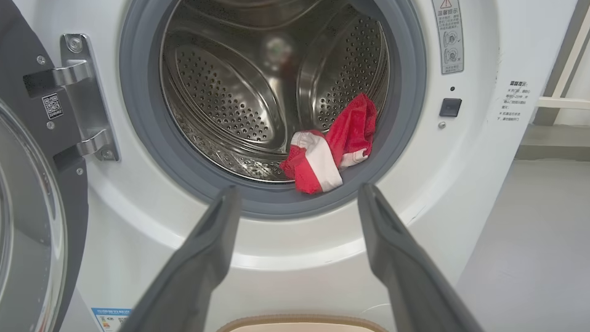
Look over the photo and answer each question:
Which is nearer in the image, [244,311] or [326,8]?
[244,311]

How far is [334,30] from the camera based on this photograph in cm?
63.7

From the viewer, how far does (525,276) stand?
0.762 meters

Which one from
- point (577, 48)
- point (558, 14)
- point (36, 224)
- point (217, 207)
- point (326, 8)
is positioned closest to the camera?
point (217, 207)

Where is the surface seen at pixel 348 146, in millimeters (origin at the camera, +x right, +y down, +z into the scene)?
(81, -29, 449)

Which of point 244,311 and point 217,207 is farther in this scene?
point 244,311

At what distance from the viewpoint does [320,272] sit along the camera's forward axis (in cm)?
46.3

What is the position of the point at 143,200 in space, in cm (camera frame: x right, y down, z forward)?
(-20.4, 4.7, 40.5)

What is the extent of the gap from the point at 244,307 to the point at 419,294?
1.603ft

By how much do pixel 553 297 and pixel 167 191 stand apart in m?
0.902

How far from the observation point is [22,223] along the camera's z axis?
22.0 centimetres

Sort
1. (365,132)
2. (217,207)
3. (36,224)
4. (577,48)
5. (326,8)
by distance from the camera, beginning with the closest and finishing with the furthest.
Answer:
(217,207) → (36,224) → (365,132) → (326,8) → (577,48)

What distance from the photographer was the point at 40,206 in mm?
201

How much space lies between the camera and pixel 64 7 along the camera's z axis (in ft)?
0.946

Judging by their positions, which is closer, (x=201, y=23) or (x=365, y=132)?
(x=365, y=132)

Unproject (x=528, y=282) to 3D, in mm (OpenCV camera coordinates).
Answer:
(600, 300, 744)

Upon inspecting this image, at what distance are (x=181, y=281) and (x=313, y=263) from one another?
16.07 inches

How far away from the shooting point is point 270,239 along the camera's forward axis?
45.0cm

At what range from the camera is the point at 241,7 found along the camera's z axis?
24.32 inches

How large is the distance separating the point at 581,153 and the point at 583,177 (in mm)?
184

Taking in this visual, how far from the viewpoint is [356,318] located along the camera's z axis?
479 millimetres

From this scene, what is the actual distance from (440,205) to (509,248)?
25.26 inches

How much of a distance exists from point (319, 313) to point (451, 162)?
330 millimetres
